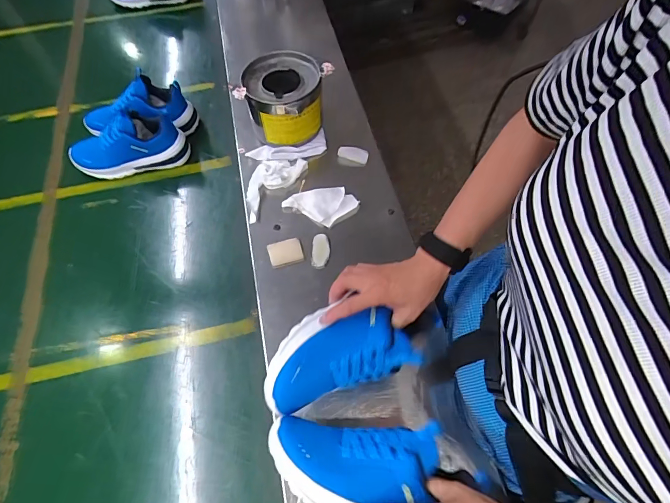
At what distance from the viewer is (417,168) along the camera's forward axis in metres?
1.485

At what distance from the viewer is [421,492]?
374mm

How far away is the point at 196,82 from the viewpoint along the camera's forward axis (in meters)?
0.868

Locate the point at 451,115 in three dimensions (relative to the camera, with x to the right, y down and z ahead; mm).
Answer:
(479, -566, 1584)

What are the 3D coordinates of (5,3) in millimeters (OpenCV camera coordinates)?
(-1154, -867, 1271)

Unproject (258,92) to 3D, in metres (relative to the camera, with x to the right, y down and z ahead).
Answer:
(-0.136, -0.279, 0.655)

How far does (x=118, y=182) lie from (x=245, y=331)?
412 millimetres

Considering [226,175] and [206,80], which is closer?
[226,175]

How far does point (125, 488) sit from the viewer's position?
49.0 centimetres

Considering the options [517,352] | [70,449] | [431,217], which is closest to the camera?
[517,352]

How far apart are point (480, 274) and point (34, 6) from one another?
1.746 m

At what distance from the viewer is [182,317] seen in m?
0.602

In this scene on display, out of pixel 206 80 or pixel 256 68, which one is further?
pixel 206 80

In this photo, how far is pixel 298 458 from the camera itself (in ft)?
1.273

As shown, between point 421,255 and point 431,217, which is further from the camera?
point 431,217

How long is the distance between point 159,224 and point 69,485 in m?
0.413

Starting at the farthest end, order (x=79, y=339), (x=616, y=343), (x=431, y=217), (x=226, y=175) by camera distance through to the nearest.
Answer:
(x=431, y=217)
(x=226, y=175)
(x=79, y=339)
(x=616, y=343)

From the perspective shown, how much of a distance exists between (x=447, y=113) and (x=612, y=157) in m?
1.462

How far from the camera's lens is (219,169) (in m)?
0.749

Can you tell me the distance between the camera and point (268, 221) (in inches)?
25.72

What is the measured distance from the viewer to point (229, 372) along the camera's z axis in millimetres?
555

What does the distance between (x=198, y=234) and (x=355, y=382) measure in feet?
1.311

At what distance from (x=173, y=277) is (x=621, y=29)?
627 mm
